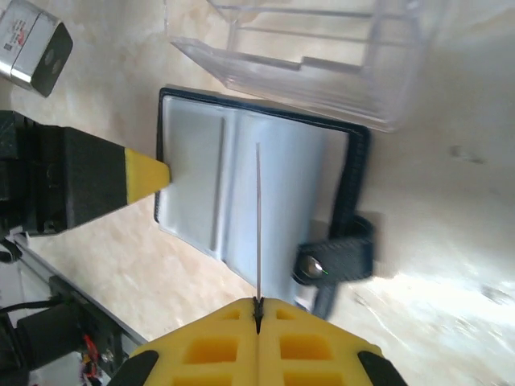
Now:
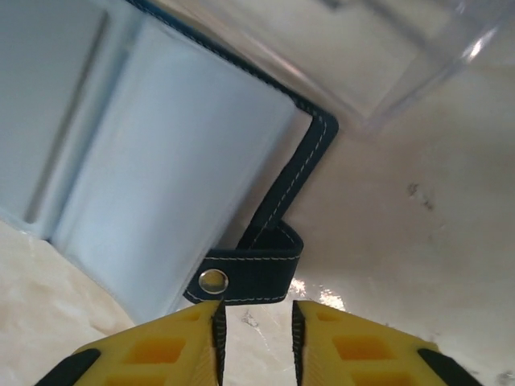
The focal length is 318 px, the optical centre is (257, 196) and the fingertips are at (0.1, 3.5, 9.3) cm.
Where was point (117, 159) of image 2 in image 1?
[245, 197]
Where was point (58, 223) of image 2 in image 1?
[225, 248]
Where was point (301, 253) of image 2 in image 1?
[374, 236]
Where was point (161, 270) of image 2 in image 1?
[278, 264]
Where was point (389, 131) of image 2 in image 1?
[412, 113]
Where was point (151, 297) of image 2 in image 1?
[276, 285]
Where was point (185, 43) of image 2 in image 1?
[262, 117]
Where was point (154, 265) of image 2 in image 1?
[274, 262]
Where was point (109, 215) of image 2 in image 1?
[247, 234]
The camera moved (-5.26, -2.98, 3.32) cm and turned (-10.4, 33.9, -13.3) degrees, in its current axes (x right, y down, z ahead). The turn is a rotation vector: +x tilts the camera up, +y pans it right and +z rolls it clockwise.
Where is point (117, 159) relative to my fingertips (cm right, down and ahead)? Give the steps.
Match in image 1: (245, 197)
Lens distortion: small
Corrected for the turn = (245, 197) rotated by (10.4, -33.9, 13.3) degrees = (33, 101)
Parallax in x = 33 - 117 = -84 px
Pixels from centre = 33 - 257 = -224 px
Depth = (focal length * move right - pixels from centre * move ahead) / parallax = (318 * (-5.26) - (-224) * 3.32) / (-84) = (-1672.68 - (-743.68)) / (-84) = -929 / (-84) = 11.1 cm
Right of the camera = (x - centre x) * depth / focal length = (117 - 257) * 11.1 / 318 = -4.9 cm
Down from the camera = (y - centre y) * depth / focal length = (159 - 196) * 11.1 / 318 = -1.3 cm
Offset = (right, down, depth) - fingertips = (-4.9, -1.3, 11.1) - (0.1, 3.5, 9.3) = (-5.0, -4.8, 1.8) cm
Between the fingers? no
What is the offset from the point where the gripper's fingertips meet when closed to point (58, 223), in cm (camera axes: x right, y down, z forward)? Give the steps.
Match in image 1: (225, 248)
Lens distortion: small
Corrected for the turn = (225, 248) rotated by (10.4, -33.9, 13.3) degrees = (-11, 157)
Parallax in x = -11 - 58 = -69 px
Pixels from centre = -11 - 257 = -268 px
Depth = (focal length * move right - pixels from centre * move ahead) / parallax = (318 * (-5.26) - (-268) * 3.32) / (-69) = (-1672.68 - (-889.76)) / (-69) = -782.92 / (-69) = 11.3 cm
Right of the camera = (x - centre x) * depth / focal length = (58 - 257) * 11.3 / 318 = -7.1 cm
Down from the camera = (y - centre y) * depth / focal length = (223 - 196) * 11.3 / 318 = 1.0 cm
Offset = (right, down, depth) - fingertips = (-7.1, 1.0, 11.3) - (0.1, 3.5, 9.3) = (-7.2, -2.5, 2.0) cm
Between the fingers? no
